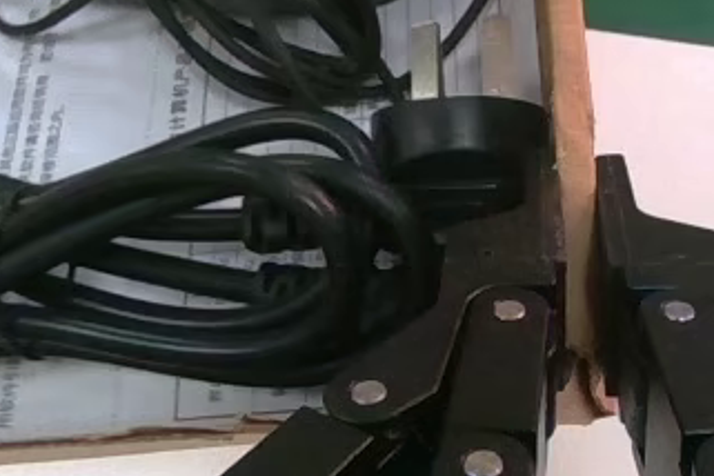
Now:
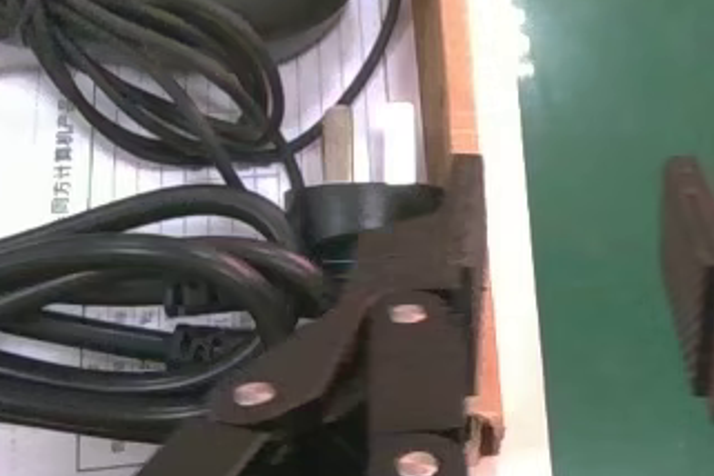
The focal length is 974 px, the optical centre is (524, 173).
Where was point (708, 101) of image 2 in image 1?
out of view
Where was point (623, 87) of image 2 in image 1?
out of view
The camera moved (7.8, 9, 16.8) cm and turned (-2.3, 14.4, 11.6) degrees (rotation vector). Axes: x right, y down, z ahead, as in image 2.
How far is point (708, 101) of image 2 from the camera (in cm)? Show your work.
Match in image 1: out of view, so can't triangulate
Depth: about 106.9 cm
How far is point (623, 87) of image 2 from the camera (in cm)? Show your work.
Match in image 1: out of view, so can't triangulate
Depth: about 106.4 cm
